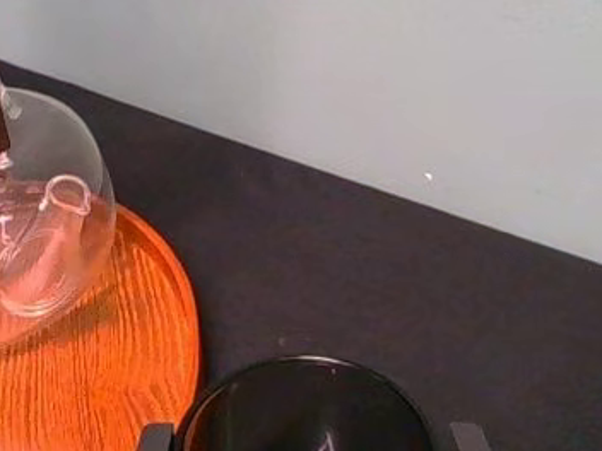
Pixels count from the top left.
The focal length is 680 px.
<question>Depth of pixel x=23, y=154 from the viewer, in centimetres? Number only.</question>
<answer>25.8</answer>
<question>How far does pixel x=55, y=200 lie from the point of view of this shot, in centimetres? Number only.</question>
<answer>22.3</answer>
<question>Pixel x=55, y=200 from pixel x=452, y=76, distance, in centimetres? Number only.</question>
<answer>22.0</answer>
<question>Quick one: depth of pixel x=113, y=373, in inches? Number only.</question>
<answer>10.6</answer>
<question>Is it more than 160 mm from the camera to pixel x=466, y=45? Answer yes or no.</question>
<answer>Yes</answer>
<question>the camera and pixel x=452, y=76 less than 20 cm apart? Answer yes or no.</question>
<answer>No</answer>
